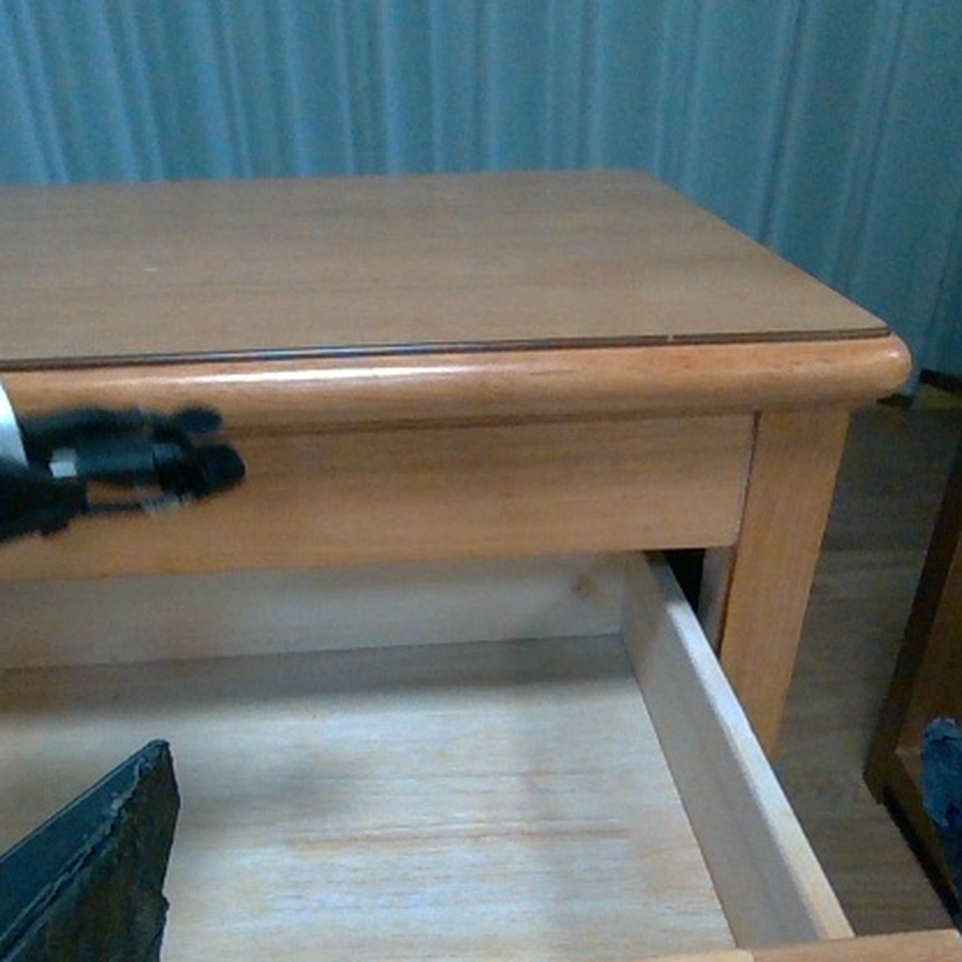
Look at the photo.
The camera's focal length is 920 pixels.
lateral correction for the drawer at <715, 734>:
right
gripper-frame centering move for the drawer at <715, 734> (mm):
right by 90, down by 168
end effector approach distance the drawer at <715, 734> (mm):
200
